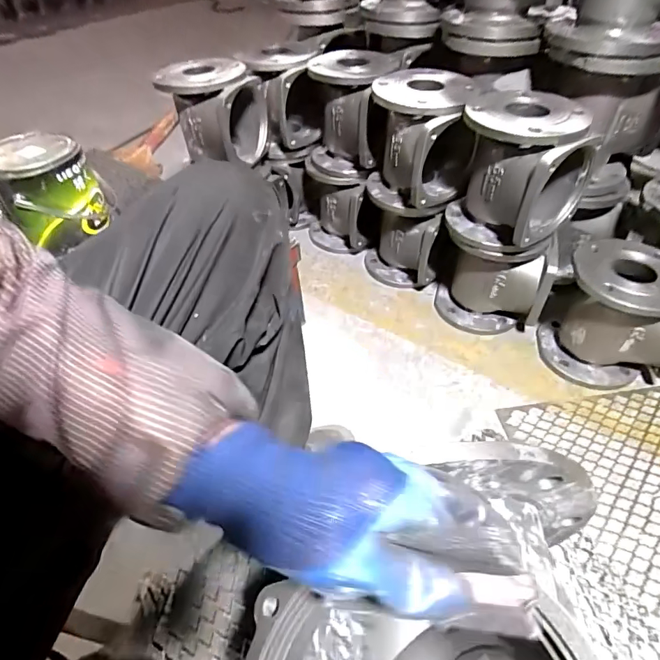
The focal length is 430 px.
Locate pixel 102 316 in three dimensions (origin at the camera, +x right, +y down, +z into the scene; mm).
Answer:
(-142, -8, 272)

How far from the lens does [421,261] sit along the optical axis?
2.991 feet

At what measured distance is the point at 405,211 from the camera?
0.834 m

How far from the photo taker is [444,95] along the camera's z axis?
712 mm

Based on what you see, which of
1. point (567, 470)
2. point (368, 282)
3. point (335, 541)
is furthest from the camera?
point (368, 282)

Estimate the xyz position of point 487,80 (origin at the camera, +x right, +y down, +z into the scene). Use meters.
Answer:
(0.285, -0.452, 0.787)

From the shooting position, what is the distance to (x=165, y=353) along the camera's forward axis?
251 mm

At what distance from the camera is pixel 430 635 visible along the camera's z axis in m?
0.485

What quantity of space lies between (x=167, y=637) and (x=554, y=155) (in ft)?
2.592

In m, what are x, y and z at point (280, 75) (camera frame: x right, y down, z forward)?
(-0.100, -0.512, 0.873)

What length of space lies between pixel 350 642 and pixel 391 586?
298mm

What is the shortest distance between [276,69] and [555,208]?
599 millimetres

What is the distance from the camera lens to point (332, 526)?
20.7cm

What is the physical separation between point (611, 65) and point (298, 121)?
25.15 inches

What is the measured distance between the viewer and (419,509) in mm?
222

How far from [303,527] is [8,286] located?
20.6 cm

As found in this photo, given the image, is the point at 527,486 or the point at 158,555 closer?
the point at 527,486

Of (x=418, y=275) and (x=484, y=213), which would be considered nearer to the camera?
(x=484, y=213)

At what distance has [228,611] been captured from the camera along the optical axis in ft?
1.812

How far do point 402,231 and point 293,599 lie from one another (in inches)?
28.12

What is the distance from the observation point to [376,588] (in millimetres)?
203

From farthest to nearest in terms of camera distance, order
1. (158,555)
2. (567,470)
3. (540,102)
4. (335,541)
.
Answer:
(540,102), (158,555), (567,470), (335,541)

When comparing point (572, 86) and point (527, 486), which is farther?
point (572, 86)
